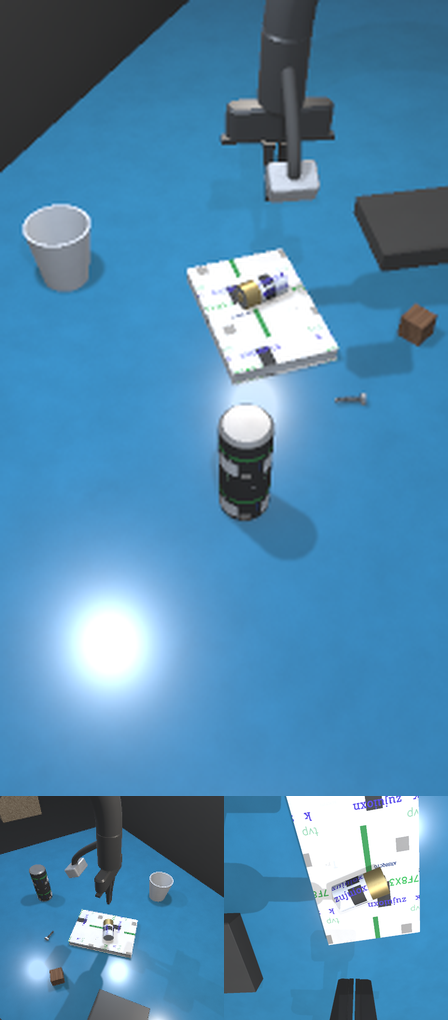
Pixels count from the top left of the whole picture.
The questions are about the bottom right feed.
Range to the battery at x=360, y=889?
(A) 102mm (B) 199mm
(B) 199mm
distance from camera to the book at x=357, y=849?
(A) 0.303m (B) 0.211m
(B) 0.211m
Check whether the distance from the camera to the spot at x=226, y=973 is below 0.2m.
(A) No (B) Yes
(A) No
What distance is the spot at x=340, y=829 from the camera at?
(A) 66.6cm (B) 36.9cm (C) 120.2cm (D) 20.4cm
(D) 20.4cm
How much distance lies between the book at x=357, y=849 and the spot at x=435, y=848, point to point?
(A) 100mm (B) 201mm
(A) 100mm
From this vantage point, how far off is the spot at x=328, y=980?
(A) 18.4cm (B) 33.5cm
(B) 33.5cm
